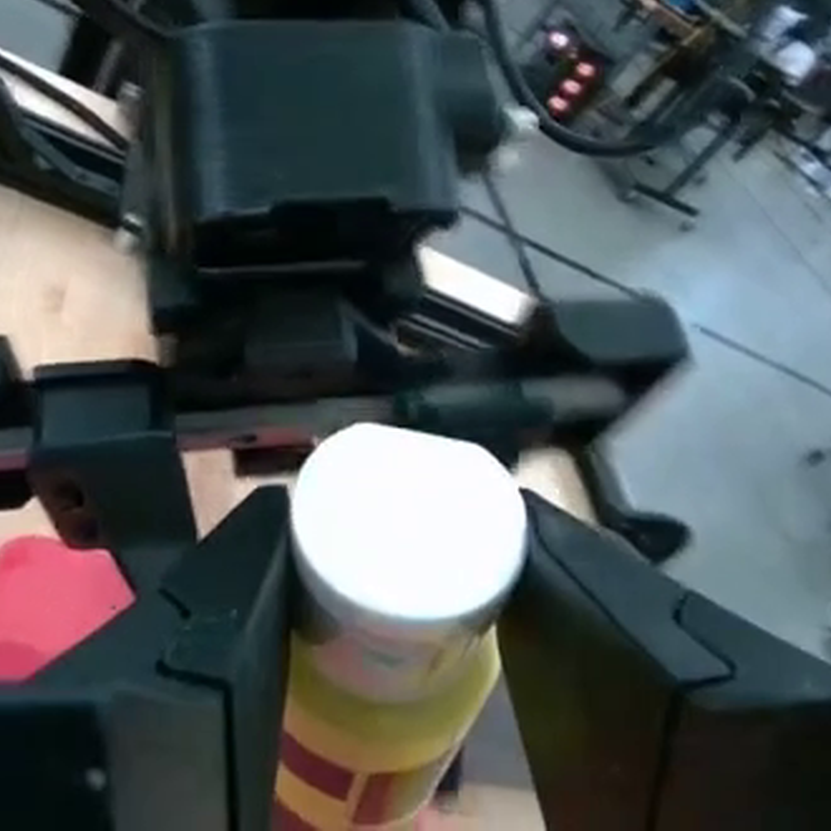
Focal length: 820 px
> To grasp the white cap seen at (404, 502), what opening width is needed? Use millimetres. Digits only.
24
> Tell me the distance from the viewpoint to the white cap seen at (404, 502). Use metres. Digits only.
0.092
